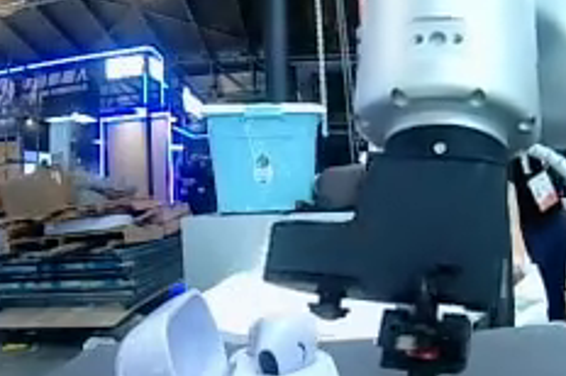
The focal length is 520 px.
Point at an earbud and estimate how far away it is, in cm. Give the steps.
Position in the image: (281, 340)
Edges: (250, 344), (315, 344)
Apparent span = 315 - 250 = 65 px
True span ≈ 1.3 cm
Depth = focal length · true span / apparent span = 520 · 1.3 / 65 = 10.4 cm
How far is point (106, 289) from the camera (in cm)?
286.5
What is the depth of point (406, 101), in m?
0.218
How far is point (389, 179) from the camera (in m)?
0.221
